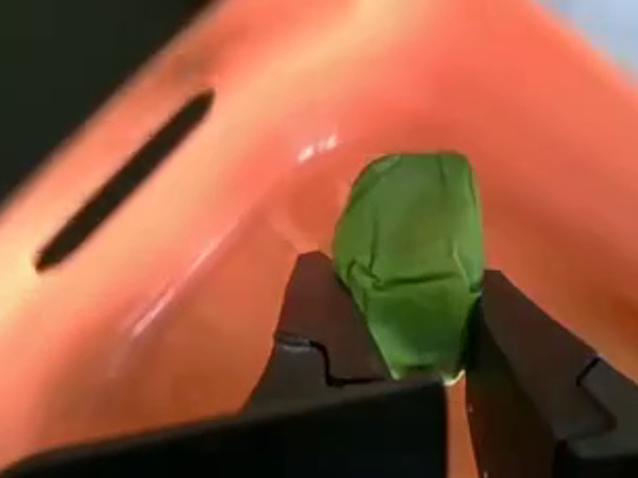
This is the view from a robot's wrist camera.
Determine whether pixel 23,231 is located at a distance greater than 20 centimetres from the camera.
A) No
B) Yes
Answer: A) No
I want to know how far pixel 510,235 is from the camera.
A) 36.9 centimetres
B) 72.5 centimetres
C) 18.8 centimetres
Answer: C) 18.8 centimetres
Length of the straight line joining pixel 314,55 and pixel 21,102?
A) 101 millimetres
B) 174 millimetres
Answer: A) 101 millimetres
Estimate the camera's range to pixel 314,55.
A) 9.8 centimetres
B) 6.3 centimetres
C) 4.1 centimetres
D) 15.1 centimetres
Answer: D) 15.1 centimetres
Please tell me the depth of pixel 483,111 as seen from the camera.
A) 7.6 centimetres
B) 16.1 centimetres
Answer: B) 16.1 centimetres
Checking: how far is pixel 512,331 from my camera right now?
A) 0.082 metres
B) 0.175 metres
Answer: A) 0.082 metres
